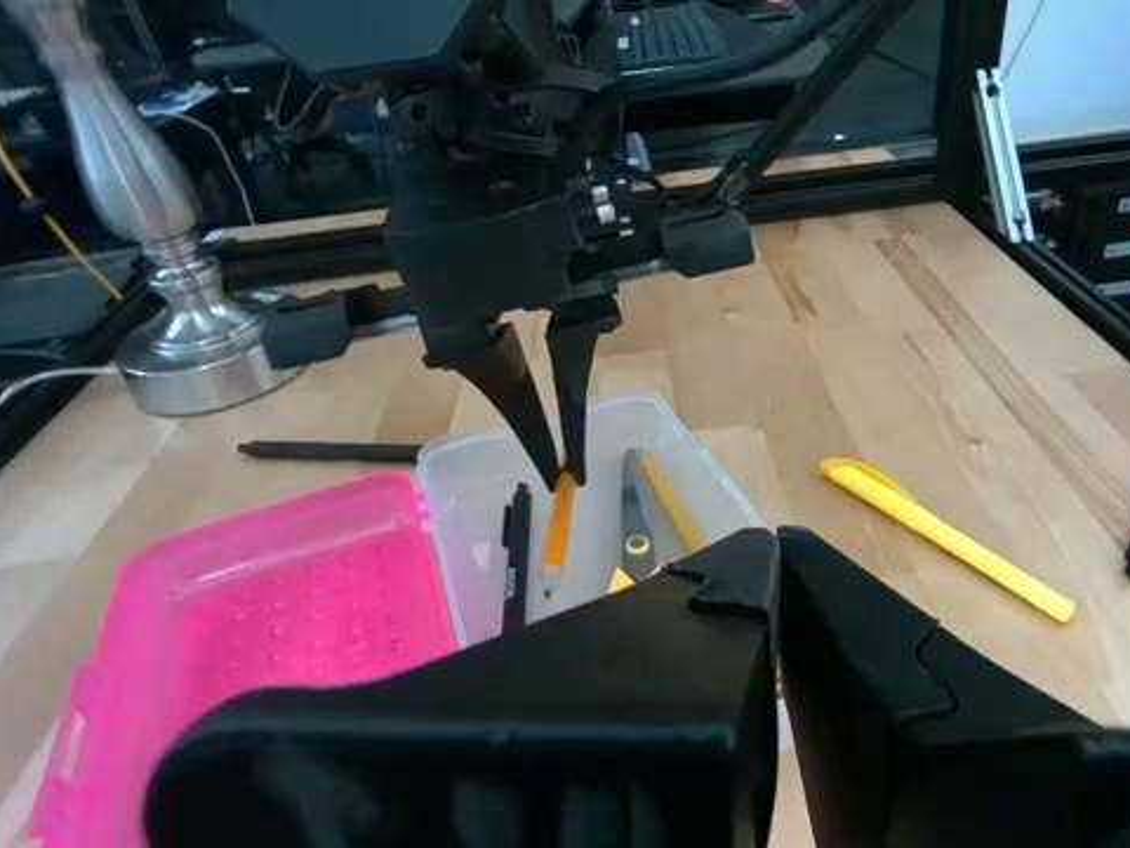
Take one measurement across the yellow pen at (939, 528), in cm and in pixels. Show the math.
Real size ≈ 13.6 cm
Opposite edges: (827, 459), (1073, 612)
Size in pixels = √((1073 − 827)² + (612 − 459)²) = 290 px
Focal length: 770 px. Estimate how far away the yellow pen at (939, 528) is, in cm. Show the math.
Depth = focal length × real size ÷ size in pixels = 770 × 13.6 ÷ 290 = 36.1 cm
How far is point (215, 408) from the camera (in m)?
0.522
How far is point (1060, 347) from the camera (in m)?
0.496
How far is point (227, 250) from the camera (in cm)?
74.1
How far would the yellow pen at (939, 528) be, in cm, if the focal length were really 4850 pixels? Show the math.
Depth = focal length × real size ÷ size in pixels = 4850 × 13.6 ÷ 290 = 227.4 cm
